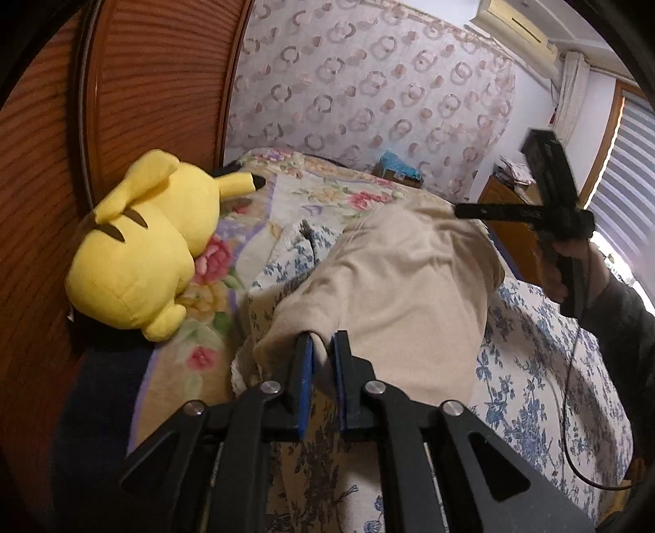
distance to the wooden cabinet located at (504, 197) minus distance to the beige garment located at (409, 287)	152 cm.
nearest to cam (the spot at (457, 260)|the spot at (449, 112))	The spot at (457, 260).
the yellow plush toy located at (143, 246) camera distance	31 cm.
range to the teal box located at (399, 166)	178 cm.
